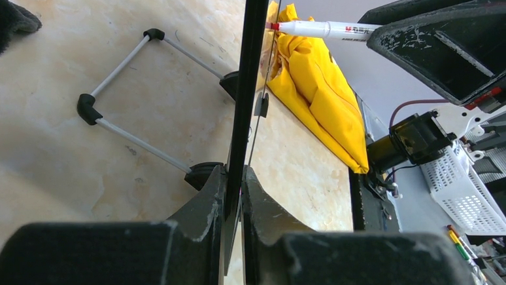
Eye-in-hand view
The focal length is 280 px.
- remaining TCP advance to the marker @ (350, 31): 7 centimeters.
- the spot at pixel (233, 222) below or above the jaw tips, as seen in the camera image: Below.
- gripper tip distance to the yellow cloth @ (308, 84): 33 centimeters.
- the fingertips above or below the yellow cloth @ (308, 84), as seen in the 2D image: Below.
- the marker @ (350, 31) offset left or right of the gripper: 7 centimeters right.
